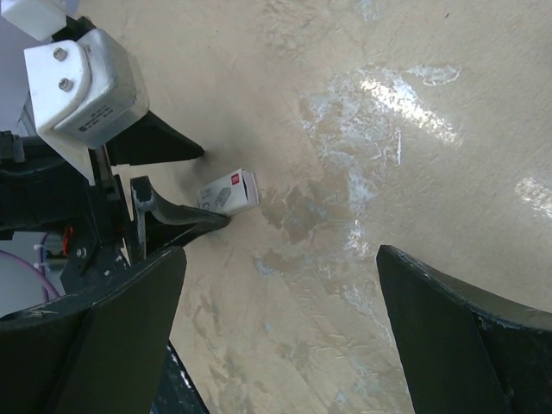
> Say how far point column 76, row 96 is from point column 364, row 163. [cm] Reply in plain English.
It comes to 17.2 cm.
> depth from camera for point column 432, row 313
[cm] Reply in plain English.
9.6 cm, roughly.
> What distance is there between point column 432, row 313 and point column 379, row 77 (cm)? Reply in plain English.
Around 18.6 cm.
